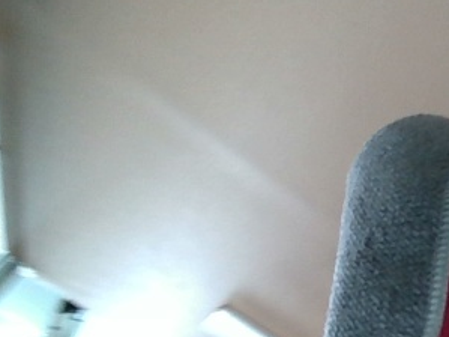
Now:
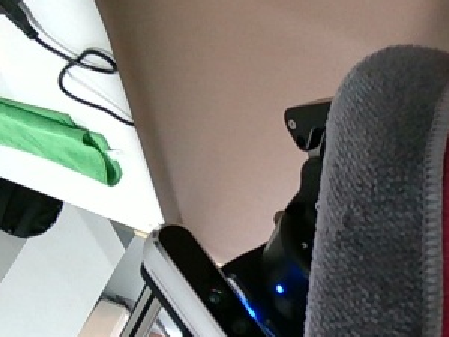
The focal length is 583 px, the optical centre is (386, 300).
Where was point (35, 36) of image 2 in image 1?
out of view
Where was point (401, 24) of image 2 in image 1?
[290, 164]
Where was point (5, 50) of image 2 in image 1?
out of view
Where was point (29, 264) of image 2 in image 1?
out of view
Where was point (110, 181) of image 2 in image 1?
out of view
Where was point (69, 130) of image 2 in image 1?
out of view
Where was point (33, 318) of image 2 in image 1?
out of view
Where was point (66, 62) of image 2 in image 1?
out of view
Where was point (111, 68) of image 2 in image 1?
out of view
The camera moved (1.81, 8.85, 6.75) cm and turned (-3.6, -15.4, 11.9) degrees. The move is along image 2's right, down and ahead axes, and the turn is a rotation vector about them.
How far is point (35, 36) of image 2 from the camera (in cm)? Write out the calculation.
In image 1: out of view, so can't triangulate
Depth ~ 75.2 cm
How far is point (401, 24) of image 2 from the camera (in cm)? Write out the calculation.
In image 1: (290, 164)
Lens distortion: small
Without the rotation = (290, 164) rotated by (3.6, 15.4, -11.9) degrees = (417, 134)
Parallax in y = 134 - 24 = 110 px
Pixels from centre = 134 - 300 = -166 px
Depth = (focal length * move down - pixels from centre * move ahead) / parallax = (583 * 8.85 - (-166) * 6.75) / 110 = (5159.55 - (-1120.5)) / 110 = 6280.05 / 110 = 57.1 cm
